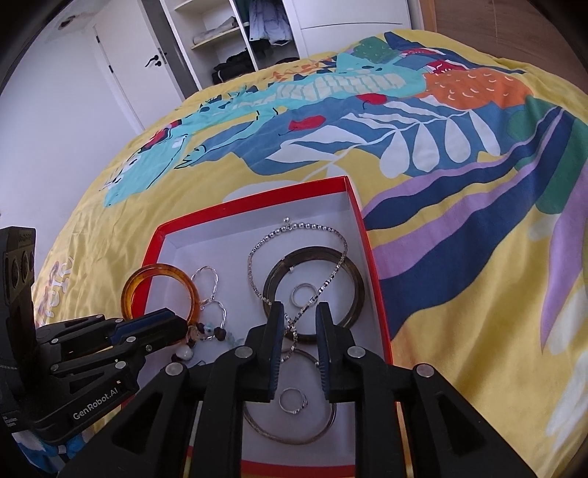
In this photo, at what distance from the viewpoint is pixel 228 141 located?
359 mm

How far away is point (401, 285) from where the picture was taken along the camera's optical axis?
0.486 ft

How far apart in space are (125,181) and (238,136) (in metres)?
0.372

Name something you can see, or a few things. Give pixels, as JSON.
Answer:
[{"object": "thin silver wire bangle", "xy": [313, 438]}, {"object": "fine sparkling silver chain", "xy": [307, 226]}, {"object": "small plain silver ring", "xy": [303, 294]}]

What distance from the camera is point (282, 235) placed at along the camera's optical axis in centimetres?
20.5

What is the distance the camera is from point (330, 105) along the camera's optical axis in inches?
13.50

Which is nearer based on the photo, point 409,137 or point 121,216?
point 409,137

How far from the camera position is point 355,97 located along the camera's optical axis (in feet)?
1.121

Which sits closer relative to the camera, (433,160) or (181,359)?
(181,359)

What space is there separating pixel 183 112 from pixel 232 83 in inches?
10.14

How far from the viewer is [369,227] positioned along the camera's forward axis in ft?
0.609

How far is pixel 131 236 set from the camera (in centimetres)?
29.1

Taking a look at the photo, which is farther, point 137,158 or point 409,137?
point 137,158

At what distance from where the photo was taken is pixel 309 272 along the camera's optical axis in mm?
178

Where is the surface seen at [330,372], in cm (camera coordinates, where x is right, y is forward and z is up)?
(1.1, 7.2, -4.3)

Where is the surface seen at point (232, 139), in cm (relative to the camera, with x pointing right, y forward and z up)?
(-11.8, 35.8, 19.9)

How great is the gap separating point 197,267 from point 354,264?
0.499 feet

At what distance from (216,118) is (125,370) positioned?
0.579 m
